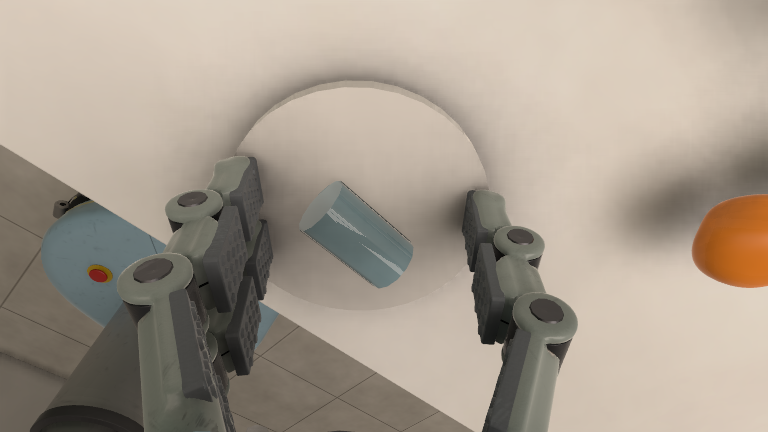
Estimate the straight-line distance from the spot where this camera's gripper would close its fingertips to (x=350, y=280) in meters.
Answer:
0.04

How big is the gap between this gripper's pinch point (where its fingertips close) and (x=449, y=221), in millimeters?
34

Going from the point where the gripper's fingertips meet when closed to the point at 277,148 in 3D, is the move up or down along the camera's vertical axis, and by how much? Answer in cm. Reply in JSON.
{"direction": "up", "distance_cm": 2.5}

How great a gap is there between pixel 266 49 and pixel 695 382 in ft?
0.98

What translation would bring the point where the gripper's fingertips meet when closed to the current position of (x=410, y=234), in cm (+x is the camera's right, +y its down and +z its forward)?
(1.7, 0.6, 1.2)

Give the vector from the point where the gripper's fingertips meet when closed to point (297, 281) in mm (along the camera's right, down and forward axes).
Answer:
(-30, 26, 25)

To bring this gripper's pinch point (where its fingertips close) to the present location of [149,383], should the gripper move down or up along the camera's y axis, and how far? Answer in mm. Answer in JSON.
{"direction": "down", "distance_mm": 28}

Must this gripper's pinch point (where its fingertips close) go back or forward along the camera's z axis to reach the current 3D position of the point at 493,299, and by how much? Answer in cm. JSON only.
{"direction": "back", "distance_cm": 4.4}

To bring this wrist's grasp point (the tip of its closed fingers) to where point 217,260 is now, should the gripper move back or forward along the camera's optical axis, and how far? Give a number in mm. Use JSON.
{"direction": "back", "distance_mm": 53}

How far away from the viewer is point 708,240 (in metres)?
0.14

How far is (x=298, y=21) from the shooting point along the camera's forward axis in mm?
130

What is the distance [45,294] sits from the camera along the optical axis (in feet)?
3.90

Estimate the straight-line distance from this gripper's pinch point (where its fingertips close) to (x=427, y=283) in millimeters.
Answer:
46

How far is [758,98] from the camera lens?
147 mm

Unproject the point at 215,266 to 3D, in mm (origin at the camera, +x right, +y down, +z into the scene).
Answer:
(-39, 12, 93)

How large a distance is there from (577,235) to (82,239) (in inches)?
34.82

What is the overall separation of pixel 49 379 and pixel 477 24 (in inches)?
71.94

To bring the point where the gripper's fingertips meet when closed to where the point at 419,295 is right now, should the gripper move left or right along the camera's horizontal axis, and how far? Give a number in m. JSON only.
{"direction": "right", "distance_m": 0.022}

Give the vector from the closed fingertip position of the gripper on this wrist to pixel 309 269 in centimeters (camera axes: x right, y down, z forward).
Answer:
(-2.4, 2.1, 2.1)

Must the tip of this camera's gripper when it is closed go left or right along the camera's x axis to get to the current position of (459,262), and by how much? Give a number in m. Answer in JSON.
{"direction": "right", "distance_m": 0.038}
